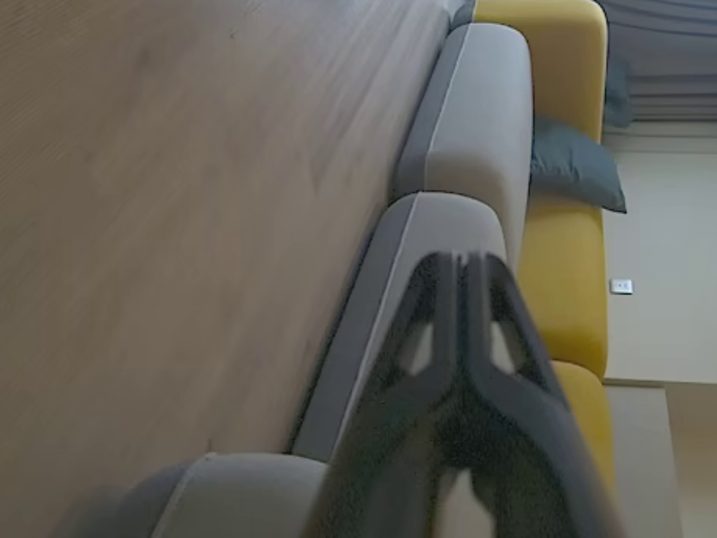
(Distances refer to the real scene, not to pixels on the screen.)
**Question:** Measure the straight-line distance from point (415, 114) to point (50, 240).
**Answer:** Roughly 1.73 meters

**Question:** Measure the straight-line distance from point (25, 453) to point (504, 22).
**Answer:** Roughly 2.58 meters

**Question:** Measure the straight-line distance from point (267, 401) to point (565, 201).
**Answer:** Roughly 1.79 meters

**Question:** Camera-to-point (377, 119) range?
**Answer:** Roughly 2.00 meters

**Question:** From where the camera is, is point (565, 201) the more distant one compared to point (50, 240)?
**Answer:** Yes

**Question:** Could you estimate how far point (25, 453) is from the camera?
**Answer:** Roughly 0.80 meters

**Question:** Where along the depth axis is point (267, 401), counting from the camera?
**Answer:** Roughly 1.39 meters

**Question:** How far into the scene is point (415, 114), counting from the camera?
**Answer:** Roughly 2.40 meters

